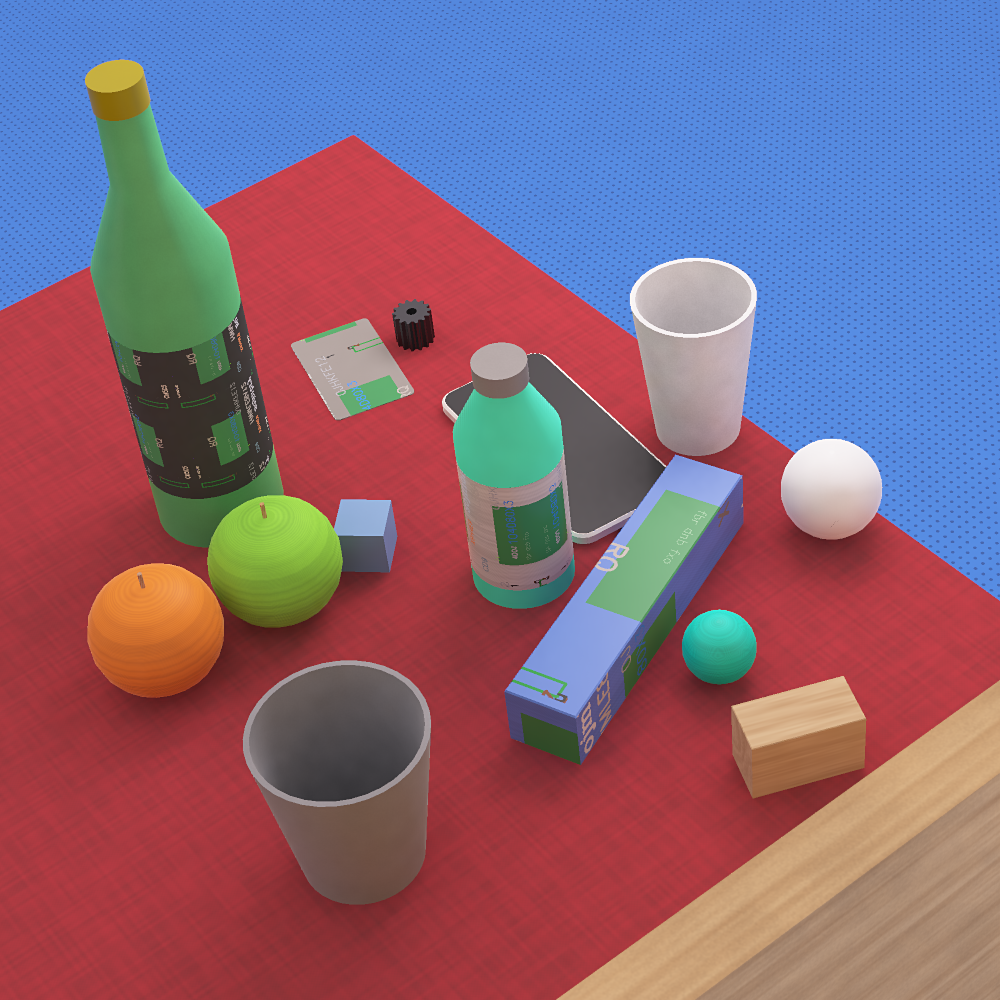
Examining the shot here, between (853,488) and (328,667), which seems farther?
(853,488)

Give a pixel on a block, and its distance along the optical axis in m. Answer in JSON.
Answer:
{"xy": [366, 535], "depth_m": 1.228}

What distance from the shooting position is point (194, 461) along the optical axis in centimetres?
122.7

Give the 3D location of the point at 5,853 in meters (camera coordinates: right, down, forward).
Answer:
(-0.257, 0.184, 1.125)

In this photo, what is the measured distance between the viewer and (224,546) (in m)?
1.187

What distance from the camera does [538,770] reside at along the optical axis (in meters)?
1.132

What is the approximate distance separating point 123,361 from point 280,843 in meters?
0.281

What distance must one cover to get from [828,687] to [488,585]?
0.695 ft

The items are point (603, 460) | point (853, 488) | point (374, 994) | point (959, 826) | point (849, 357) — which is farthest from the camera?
point (849, 357)

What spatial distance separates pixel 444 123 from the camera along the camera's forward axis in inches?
106.04

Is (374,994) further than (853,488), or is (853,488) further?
(853,488)

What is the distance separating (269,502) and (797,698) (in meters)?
0.313

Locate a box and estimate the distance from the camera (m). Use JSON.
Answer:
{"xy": [624, 610], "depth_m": 1.155}

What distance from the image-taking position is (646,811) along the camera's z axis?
1106 mm

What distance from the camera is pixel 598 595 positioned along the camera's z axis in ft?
3.821

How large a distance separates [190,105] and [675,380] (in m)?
1.666

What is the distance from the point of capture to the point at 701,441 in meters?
1.284

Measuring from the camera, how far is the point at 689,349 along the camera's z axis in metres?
1.224

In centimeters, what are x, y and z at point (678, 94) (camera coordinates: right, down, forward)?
(22.2, -50.5, 269.2)
